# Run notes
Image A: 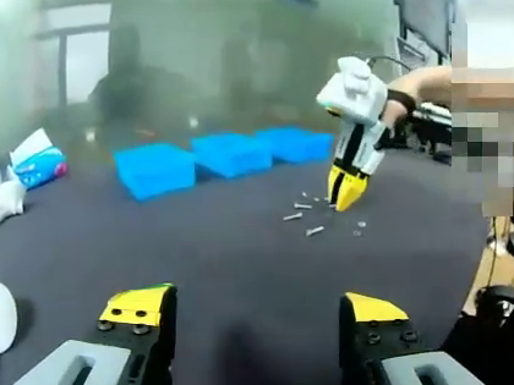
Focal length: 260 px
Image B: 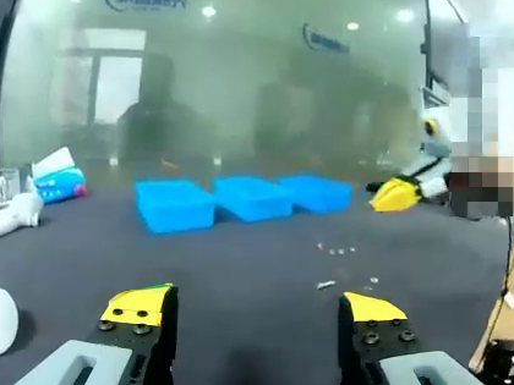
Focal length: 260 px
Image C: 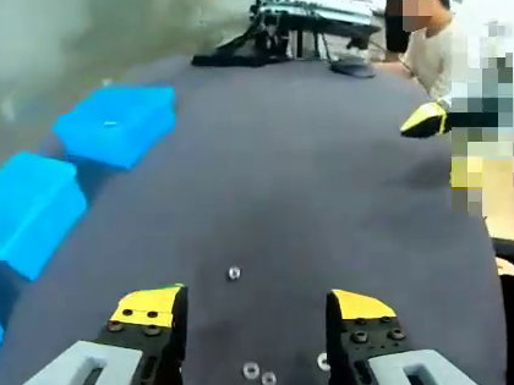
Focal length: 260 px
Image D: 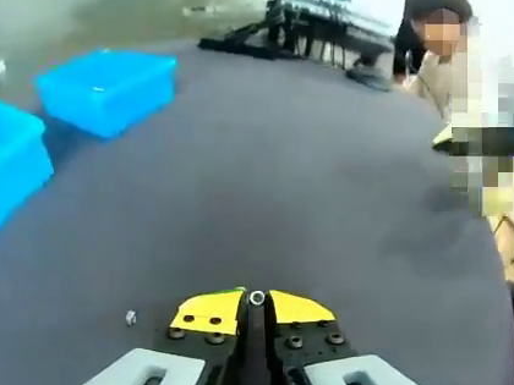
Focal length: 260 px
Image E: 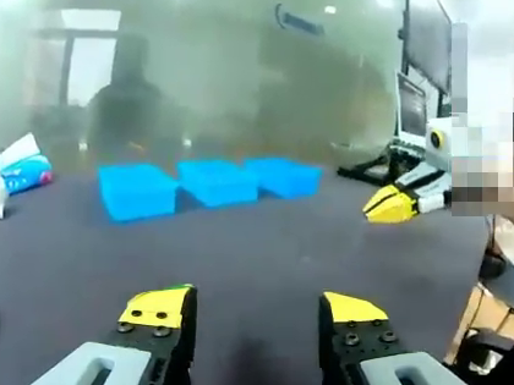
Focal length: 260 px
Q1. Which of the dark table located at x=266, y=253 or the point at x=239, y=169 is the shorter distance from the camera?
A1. dark table located at x=266, y=253

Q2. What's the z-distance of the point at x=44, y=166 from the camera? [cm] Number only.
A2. 42.3

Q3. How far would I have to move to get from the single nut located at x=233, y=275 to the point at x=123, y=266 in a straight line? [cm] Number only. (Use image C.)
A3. 9.4

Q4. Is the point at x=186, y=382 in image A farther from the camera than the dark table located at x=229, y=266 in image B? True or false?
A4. False

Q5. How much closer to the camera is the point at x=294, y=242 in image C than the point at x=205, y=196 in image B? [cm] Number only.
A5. 24.9

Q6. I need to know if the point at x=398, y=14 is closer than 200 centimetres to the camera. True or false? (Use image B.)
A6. True

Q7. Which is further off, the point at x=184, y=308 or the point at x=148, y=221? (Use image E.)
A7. point at x=148, y=221

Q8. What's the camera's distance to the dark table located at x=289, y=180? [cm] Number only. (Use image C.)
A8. 25.7

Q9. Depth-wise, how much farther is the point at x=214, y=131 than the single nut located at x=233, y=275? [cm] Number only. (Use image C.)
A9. 14.5

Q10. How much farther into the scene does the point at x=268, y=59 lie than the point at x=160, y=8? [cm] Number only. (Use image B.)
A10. 19.5

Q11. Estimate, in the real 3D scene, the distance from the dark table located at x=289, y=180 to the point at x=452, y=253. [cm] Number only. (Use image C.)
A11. 17.6

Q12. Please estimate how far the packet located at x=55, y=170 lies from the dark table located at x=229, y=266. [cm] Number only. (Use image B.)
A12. 45.3

